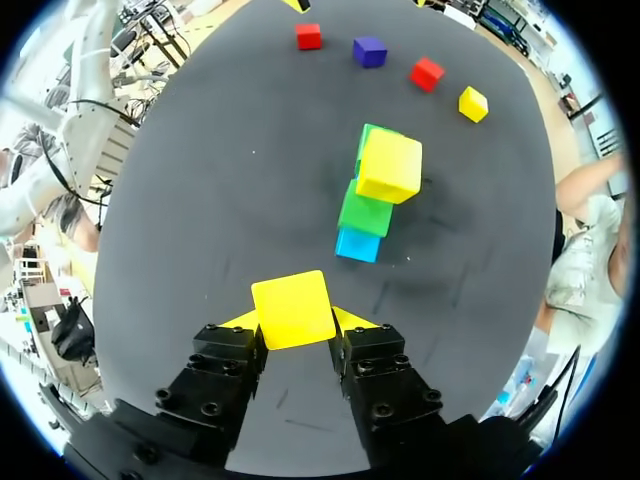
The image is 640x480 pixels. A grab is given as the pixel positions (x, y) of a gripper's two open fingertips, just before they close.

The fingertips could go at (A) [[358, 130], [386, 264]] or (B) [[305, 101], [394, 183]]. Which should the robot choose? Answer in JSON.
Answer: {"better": "A", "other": "finger_hits_object"}

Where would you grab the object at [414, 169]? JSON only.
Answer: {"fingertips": [[332, 178], [416, 207]]}

